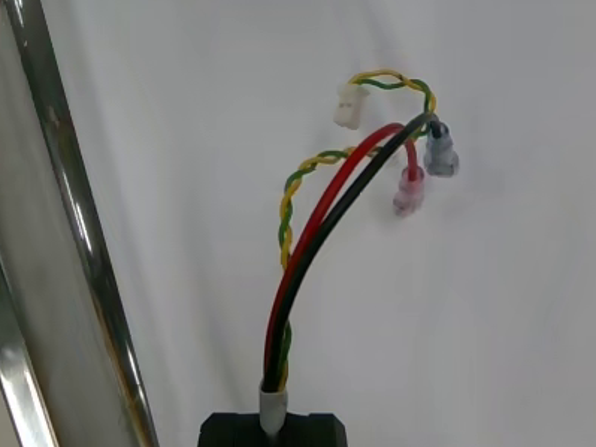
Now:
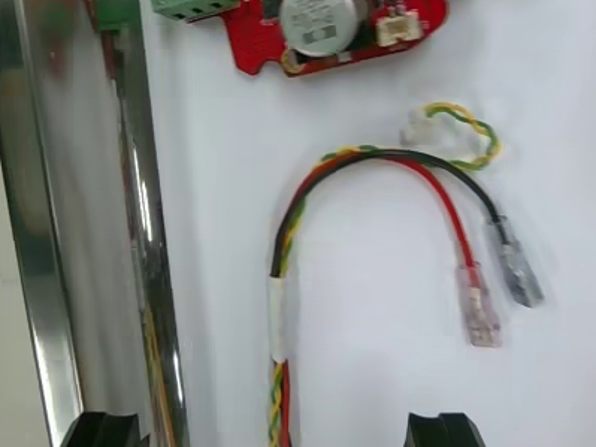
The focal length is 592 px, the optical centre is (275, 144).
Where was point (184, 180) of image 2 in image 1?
[83, 68]
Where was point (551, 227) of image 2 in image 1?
[429, 58]
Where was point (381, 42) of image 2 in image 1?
out of view
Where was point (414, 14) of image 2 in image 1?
out of view
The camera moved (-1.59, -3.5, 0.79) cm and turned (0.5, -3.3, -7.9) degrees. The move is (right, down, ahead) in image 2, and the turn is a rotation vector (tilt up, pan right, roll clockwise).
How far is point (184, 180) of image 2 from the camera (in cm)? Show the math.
Match in image 1: (83, 68)
Lens distortion: small
With the camera's turn undone = (83, 68) rotated by (-0.5, 3.3, 7.9) degrees = (132, 52)
Disparity in y = 52 − 180 = -128 px
Pixels from centre = 52 − 144 = -92 px
Depth = (focal length × move down − pixels from centre × move ahead) ÷ disparity = (592 × (-3.5) − (-92) × 0.79) ÷ (-128) = (-2072 − (-72.68)) ÷ (-128) = -1999.32 ÷ (-128) = 15.6 cm
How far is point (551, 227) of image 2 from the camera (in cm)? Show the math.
Match in image 1: (429, 58)
Lens distortion: small
With the camera's turn undone = (429, 58) rotated by (-0.5, 3.3, 7.9) degrees = (476, 87)
Disparity in y = 87 − 227 = -140 px
Pixels from centre = 87 − 144 = -57 px
Depth = (focal length × move down − pixels from centre × move ahead) ÷ disparity = (592 × (-3.5) − (-57) × 0.79) ÷ (-140) = (-2072 − (-45.03)) ÷ (-140) = -2026.97 ÷ (-140) = 14.5 cm
